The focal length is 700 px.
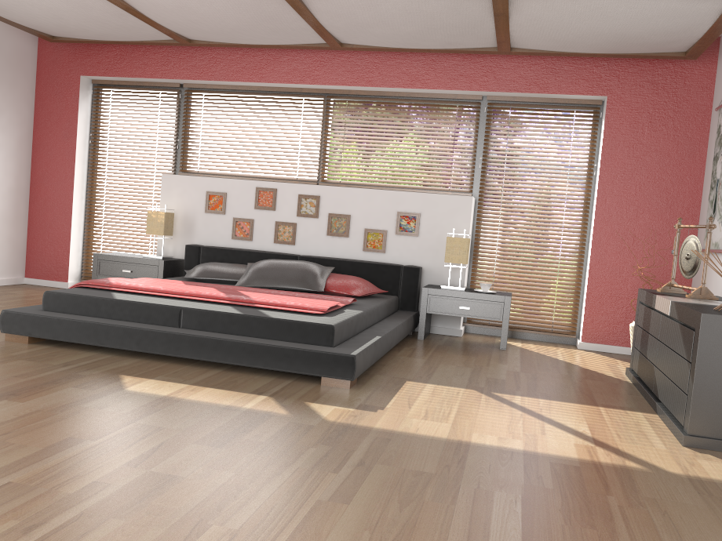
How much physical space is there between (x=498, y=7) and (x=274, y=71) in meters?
2.47

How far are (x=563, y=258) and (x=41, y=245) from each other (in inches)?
198

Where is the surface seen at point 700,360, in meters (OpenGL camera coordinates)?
(1.52, -0.40, -3.13)

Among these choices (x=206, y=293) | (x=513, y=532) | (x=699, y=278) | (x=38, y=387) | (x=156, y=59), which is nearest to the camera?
(x=513, y=532)

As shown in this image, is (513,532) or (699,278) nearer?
(513,532)

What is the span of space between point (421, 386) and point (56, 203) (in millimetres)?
4701

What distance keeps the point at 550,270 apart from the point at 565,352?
79cm

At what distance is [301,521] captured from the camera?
6.58ft

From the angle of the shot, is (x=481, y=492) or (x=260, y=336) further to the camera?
(x=260, y=336)

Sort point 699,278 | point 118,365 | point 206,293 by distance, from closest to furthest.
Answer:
point 118,365, point 206,293, point 699,278

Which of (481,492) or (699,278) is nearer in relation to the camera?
(481,492)

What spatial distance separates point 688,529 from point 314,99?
512 cm

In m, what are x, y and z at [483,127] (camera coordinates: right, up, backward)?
(1.08, 1.26, -6.15)

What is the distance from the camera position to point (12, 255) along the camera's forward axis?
22.3ft

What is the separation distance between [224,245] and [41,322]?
2492mm

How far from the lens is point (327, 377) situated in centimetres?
369

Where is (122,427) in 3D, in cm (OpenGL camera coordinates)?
(-93, -61, -271)

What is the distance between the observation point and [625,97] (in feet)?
18.7

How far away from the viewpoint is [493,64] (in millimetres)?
5912

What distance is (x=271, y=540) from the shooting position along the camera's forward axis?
1.87 m

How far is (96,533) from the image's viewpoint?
1.82 meters

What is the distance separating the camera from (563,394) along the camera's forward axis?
4.01 meters

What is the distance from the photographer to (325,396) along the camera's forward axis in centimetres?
348
